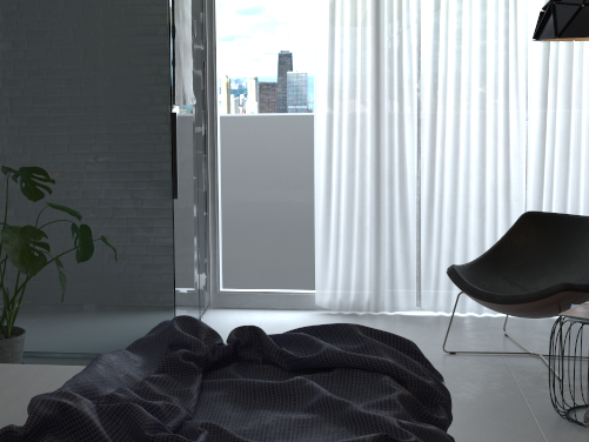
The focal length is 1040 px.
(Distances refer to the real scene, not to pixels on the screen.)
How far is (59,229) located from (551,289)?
243cm

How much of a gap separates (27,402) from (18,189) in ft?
7.36

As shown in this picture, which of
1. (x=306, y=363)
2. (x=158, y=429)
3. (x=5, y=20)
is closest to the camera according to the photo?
(x=158, y=429)

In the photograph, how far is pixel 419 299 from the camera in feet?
20.9

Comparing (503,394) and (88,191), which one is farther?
(88,191)

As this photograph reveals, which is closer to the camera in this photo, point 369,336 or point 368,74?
point 369,336

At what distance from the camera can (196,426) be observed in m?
2.69

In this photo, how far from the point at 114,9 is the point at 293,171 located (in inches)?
69.3

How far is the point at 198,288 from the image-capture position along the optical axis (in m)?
6.09

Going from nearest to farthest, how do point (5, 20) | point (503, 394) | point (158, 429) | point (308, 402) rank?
1. point (158, 429)
2. point (308, 402)
3. point (503, 394)
4. point (5, 20)

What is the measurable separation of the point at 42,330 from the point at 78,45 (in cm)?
150

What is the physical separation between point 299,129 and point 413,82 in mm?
738

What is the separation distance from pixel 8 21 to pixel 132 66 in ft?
2.24

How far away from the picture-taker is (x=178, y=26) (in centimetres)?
528

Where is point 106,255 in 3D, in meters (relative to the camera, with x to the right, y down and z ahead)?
(-0.97, 0.18, 5.28)

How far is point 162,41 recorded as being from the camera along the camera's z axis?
5.11m

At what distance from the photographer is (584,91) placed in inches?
243

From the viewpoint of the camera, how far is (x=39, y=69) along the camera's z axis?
517 centimetres

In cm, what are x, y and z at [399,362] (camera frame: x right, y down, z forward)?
(32, 43, 324)

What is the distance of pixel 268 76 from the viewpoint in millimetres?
6351

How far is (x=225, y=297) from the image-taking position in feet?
21.3

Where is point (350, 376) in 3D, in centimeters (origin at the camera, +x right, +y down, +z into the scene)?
(16, 45, 307)

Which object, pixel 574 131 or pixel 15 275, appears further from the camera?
pixel 574 131
